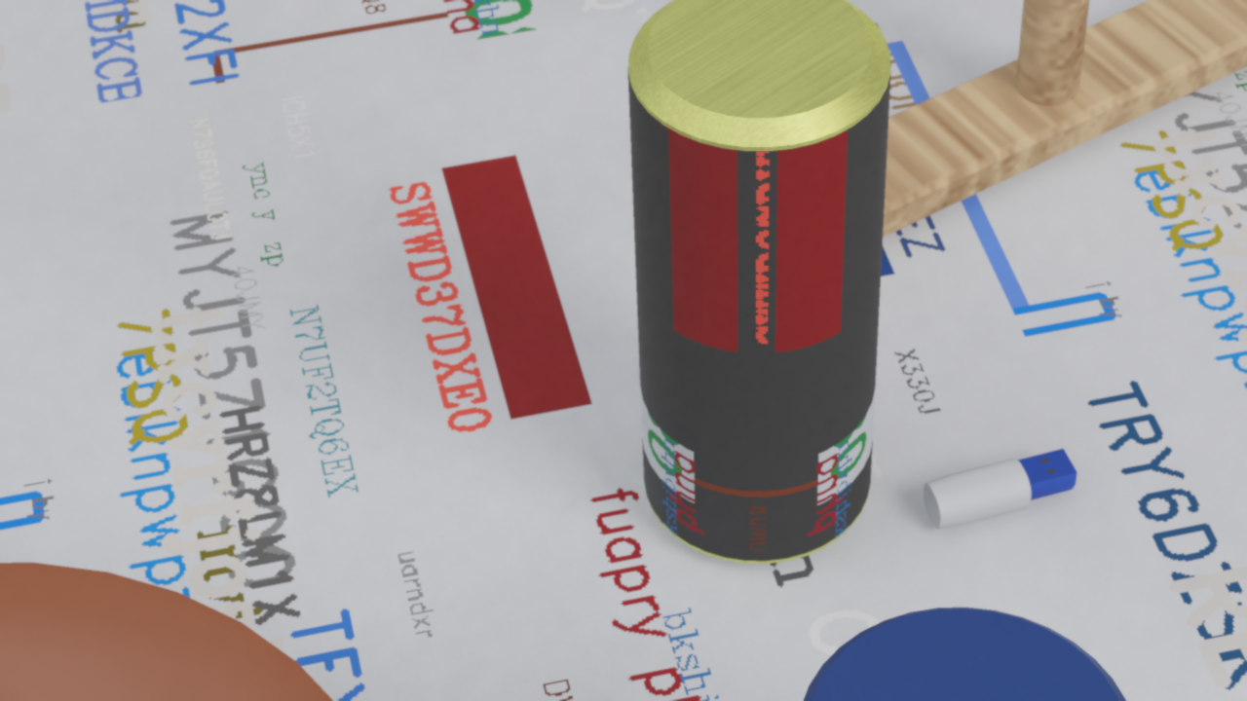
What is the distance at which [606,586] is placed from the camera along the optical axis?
2.061 ft

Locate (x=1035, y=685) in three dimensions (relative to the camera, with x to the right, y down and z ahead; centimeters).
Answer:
(7.3, 5.9, 48.4)

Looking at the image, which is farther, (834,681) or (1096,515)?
(1096,515)

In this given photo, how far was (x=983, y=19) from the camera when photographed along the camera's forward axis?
0.767 meters

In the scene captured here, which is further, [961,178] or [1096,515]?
[961,178]

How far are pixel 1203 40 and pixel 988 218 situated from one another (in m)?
0.084

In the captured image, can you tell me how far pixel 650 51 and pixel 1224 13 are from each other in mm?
253

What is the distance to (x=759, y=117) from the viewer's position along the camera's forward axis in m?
0.537

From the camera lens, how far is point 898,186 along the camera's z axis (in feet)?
2.304

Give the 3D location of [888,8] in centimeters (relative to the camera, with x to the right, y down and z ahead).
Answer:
(7.4, -9.6, 77.2)

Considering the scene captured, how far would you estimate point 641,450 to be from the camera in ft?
2.157

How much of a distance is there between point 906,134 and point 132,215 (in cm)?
20.4

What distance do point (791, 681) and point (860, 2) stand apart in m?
0.241

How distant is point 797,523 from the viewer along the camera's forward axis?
61.8cm

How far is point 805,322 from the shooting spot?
1.880ft

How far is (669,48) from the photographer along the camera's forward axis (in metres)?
0.552

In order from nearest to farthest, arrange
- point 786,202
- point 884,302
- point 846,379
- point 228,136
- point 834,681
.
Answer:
1. point 834,681
2. point 786,202
3. point 846,379
4. point 884,302
5. point 228,136
